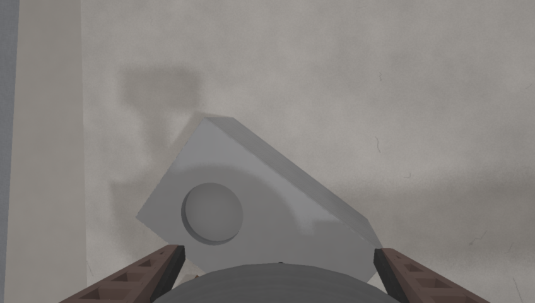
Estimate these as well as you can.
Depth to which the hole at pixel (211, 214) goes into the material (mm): 6
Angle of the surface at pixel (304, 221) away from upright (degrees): 90
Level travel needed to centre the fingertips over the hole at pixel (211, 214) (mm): 36
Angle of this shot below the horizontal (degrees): 80
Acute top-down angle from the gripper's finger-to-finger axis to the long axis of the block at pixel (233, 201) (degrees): 36
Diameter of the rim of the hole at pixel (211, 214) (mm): 31
